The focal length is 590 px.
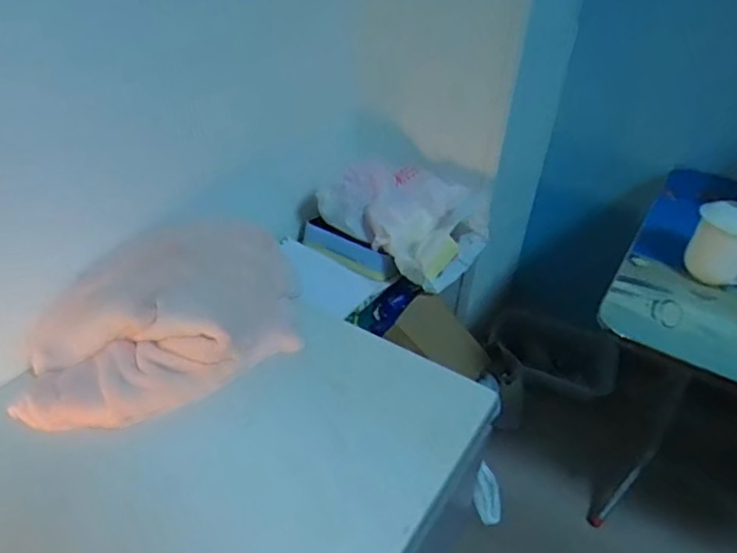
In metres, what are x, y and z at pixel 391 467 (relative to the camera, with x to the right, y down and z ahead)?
(0.025, 0.206, 0.634)

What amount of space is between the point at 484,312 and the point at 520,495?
37.2 centimetres

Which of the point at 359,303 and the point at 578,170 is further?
the point at 578,170

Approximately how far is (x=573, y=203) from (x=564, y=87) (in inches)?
9.18

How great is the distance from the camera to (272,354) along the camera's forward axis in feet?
2.479

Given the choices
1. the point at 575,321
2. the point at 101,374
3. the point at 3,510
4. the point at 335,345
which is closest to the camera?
the point at 3,510

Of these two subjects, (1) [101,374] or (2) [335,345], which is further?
(2) [335,345]

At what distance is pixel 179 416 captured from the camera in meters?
0.664

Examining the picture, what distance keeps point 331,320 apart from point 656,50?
0.878m

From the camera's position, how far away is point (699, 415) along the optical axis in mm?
1124

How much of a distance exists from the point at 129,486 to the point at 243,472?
0.370 feet

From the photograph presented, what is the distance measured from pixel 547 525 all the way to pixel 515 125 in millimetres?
823

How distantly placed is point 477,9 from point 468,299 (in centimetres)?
56.0

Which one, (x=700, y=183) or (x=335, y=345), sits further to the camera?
(x=700, y=183)

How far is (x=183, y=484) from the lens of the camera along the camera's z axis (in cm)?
61.1

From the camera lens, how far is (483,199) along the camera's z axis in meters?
1.042

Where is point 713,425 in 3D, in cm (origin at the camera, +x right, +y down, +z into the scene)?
(65.2, 28.1, 110.9)

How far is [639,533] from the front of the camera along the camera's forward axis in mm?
1081

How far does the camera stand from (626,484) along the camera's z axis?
112.5 cm

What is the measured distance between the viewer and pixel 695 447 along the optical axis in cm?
118.2

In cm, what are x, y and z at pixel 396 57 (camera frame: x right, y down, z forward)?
(4.6, -36.4, 97.8)

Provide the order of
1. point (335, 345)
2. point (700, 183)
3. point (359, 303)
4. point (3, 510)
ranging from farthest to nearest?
point (700, 183)
point (359, 303)
point (335, 345)
point (3, 510)

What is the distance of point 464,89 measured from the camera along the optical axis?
3.214 ft
